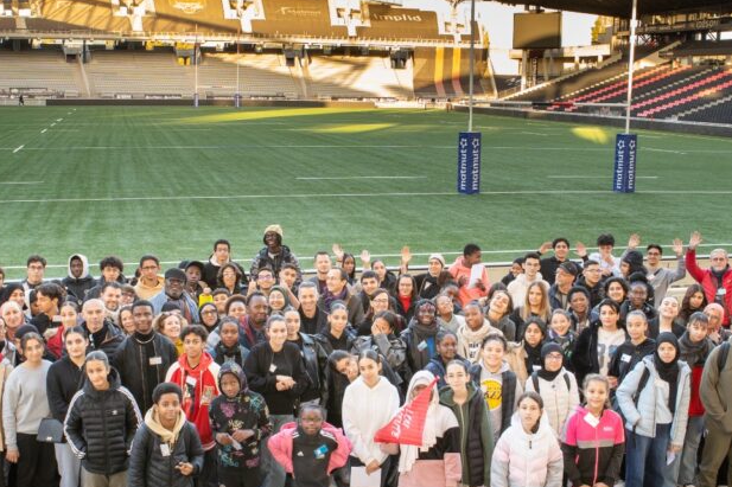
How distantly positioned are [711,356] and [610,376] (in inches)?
29.9

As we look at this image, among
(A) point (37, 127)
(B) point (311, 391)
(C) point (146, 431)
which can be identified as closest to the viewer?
(C) point (146, 431)

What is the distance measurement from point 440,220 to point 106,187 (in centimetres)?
976

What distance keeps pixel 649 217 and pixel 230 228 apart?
33.4 feet

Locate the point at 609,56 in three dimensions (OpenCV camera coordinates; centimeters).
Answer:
(2405, -1866, 7857)

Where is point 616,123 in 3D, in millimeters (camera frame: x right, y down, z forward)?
(15925, -7684, 50683)

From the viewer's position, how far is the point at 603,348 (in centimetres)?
659

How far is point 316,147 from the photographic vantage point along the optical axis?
3306 centimetres

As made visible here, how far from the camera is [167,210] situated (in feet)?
60.8

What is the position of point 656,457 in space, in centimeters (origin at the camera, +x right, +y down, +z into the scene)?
(213, 158, 592)

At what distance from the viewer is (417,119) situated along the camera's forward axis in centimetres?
5610

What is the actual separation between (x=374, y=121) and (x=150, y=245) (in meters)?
38.3

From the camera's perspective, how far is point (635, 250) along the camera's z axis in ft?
33.1

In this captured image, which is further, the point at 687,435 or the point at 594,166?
the point at 594,166

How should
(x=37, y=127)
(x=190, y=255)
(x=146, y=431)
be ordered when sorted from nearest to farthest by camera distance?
(x=146, y=431), (x=190, y=255), (x=37, y=127)

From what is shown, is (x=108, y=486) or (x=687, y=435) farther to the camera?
(x=687, y=435)

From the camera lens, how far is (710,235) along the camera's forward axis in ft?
57.6

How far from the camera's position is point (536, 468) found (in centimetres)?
510

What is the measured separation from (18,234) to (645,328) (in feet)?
43.7

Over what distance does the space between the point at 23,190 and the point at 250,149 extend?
12124mm

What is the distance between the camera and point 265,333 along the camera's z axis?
643cm

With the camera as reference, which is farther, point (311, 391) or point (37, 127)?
point (37, 127)

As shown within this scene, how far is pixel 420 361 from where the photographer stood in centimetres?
653
